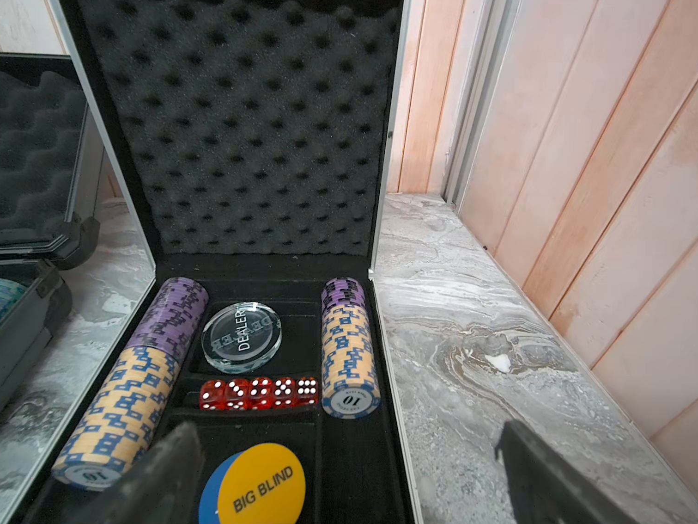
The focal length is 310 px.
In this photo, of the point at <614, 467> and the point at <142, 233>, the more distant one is the point at <142, 233>.
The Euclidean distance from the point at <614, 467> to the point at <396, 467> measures 15.8cm.
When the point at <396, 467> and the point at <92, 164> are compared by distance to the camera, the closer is the point at <396, 467>.
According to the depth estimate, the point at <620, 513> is 5.9cm from the camera.
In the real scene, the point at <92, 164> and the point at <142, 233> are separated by 13.0cm, point to point.
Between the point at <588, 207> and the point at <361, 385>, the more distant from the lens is the point at <588, 207>.
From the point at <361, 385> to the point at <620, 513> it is 15.3cm.
